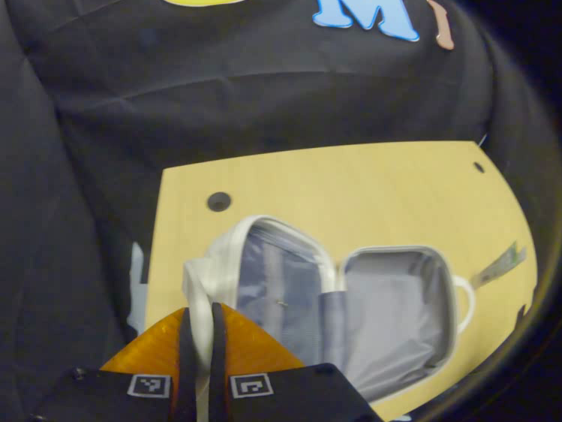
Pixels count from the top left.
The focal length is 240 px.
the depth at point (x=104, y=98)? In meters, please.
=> Close to 0.589 meters.
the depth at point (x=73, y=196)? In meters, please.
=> Close to 0.737 meters.
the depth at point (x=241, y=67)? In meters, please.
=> Close to 0.630 meters.
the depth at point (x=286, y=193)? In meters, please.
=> Close to 0.614 meters.
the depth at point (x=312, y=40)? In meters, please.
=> Close to 0.592 meters.
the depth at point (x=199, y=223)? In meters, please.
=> Close to 0.546 meters.
